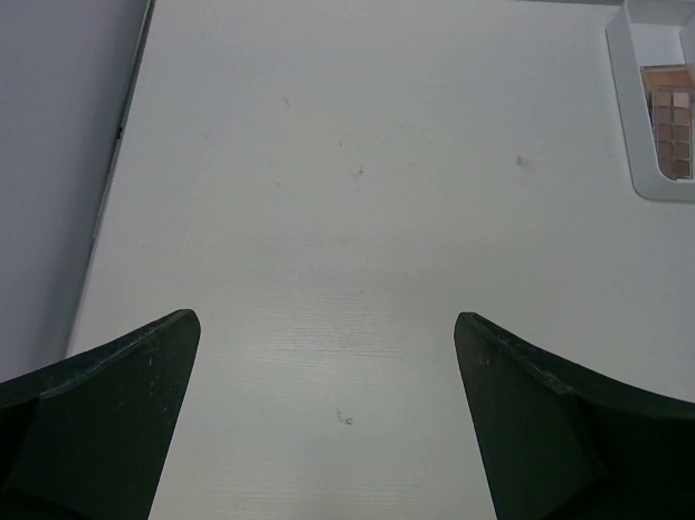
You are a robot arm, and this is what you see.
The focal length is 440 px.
Q: Pixel x=64, y=375 or pixel x=419, y=340: which one is nearer the camera?
A: The nearer one is pixel x=64, y=375.
Q: Estimate the camera's range to pixel x=494, y=280.
A: Roughly 46.7 cm from the viewpoint.
Q: Looking at this photo, is pixel x=457, y=37 farther from the camera than pixel x=428, y=273? True or false?
A: True
Q: Depth check: is pixel x=55, y=89 in front of pixel x=135, y=445 from the camera's point of view? True or false?
A: False
Q: Report the point-to-point distance between pixel x=419, y=340 and pixel x=457, y=37.
A: It comes to 40.4 cm.
Q: Give an estimate of the distance between pixel x=494, y=280 and pixel x=428, y=273.
A: Best guess: 7.1 cm.
